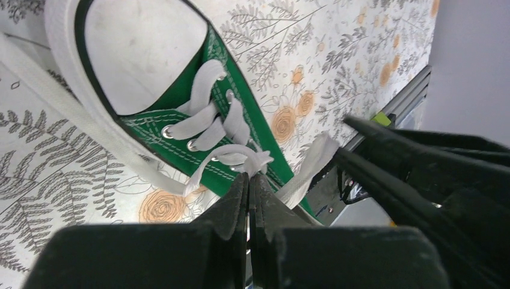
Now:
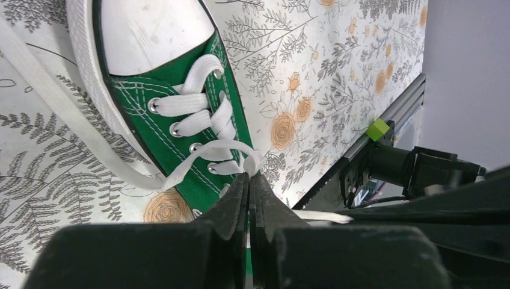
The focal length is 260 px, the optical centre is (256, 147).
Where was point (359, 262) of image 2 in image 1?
on the gripper
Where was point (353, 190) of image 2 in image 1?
[350, 183]
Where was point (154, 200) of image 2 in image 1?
[150, 197]
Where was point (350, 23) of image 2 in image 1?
[359, 13]
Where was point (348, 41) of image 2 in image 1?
[356, 32]
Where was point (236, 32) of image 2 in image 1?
[240, 22]
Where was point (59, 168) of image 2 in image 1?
[51, 167]
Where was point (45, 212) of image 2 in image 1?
[37, 211]
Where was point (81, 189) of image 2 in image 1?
[74, 187]
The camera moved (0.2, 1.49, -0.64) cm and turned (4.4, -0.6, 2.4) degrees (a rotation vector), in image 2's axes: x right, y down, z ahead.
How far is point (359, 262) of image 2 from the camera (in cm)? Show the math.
Match in image 1: it moves with the camera, so can't triangulate
Estimated depth: about 3.0 cm
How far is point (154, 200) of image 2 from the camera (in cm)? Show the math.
Match in image 1: (150, 197)
Lens distortion: small
With the camera's turn undone = (150, 197) rotated by (-4.4, 0.6, -2.4) degrees = (154, 222)
Disparity in y = 222 - 200 = 22 px
Pixels from centre = 222 - 147 = 75 px
Depth = (focal length * move down - pixels from centre * move ahead) / disparity = (260 * 1.49 - 75 * (-0.64)) / 22 = (387.4 - (-48)) / 22 = 435.4 / 22 = 19.8 cm
